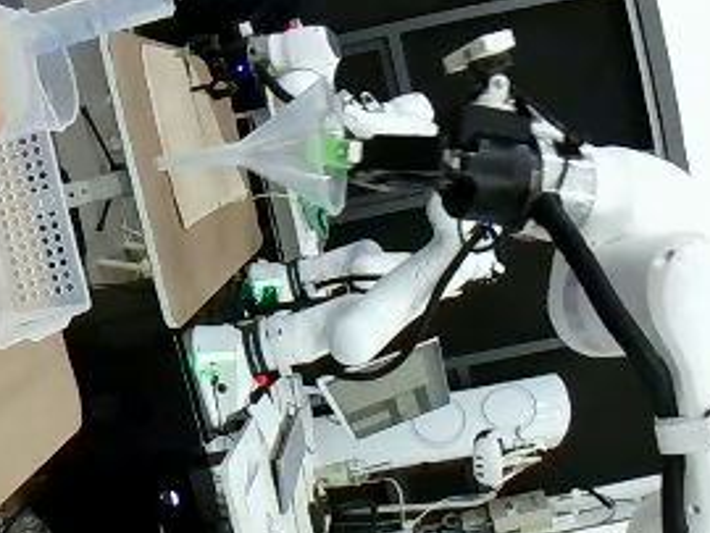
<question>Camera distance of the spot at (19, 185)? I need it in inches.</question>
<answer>Around 34.4 in.</answer>
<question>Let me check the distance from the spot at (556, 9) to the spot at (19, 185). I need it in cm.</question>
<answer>Close to 439.1 cm.</answer>
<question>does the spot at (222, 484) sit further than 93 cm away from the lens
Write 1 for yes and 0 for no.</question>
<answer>1</answer>
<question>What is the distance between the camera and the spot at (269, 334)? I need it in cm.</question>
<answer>194.4 cm from the camera.</answer>
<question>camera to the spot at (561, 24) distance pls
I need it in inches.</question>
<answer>The depth is 190.8 in.</answer>
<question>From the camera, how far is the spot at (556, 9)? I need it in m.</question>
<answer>About 4.837 m.</answer>
